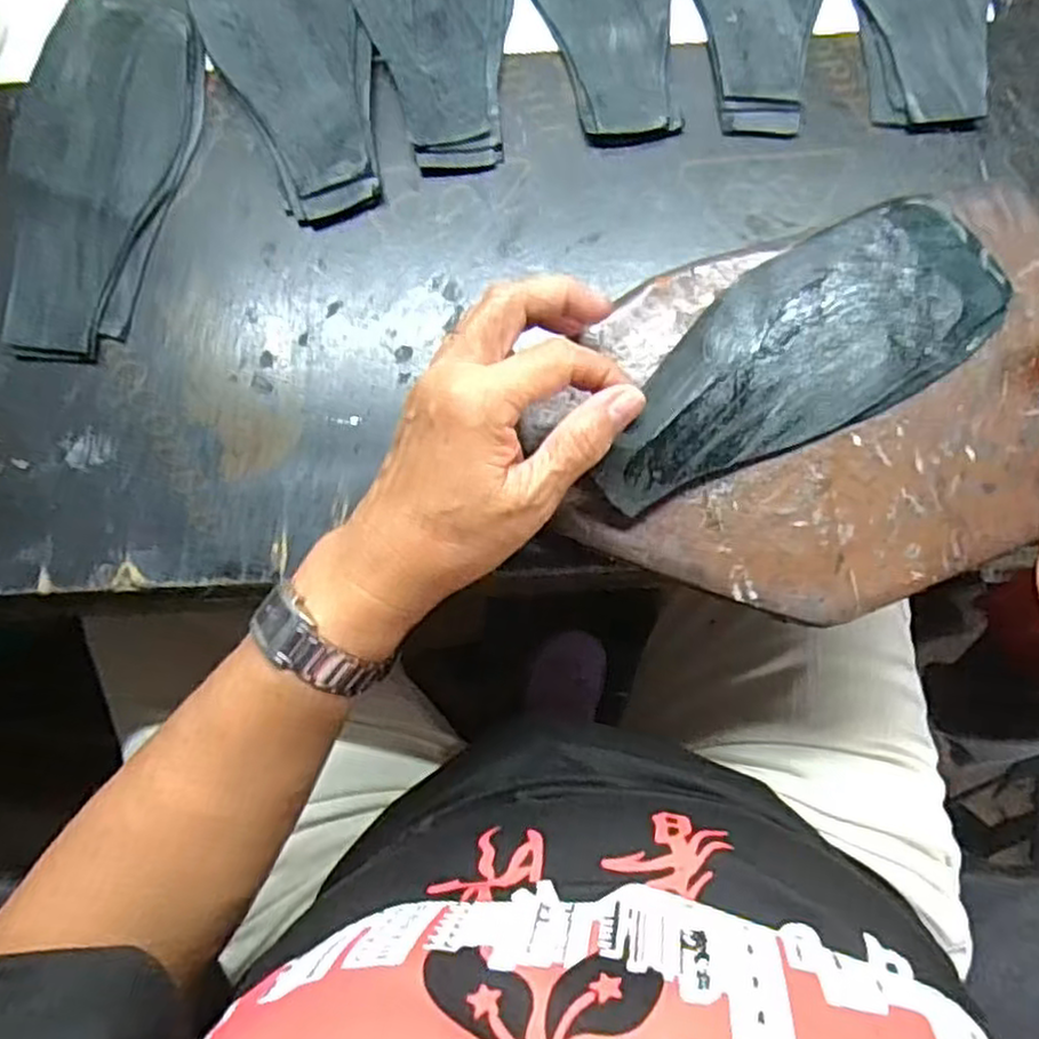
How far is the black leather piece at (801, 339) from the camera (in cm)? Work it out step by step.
Endpoints: (592, 481), (1006, 274)
Actual size ≈ 20.7 cm
Size in pixels = √((1006 - 592)² + (481 - 274)²) = 463 px
Focal length ≈ 790 px
Distance from the camera = focal length · actual size / size in pixels = 790 · 20.7 / 463 = 35.3 cm
